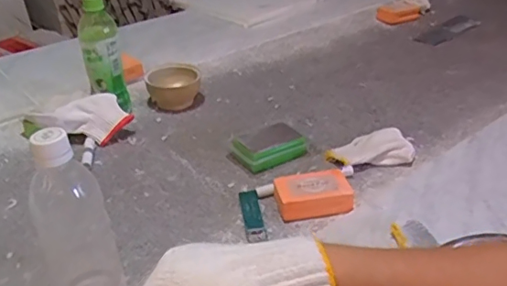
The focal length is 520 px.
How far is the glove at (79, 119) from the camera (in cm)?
81.5
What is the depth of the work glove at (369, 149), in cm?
76.1
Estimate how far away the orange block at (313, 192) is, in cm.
67.3
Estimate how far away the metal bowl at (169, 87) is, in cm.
93.3
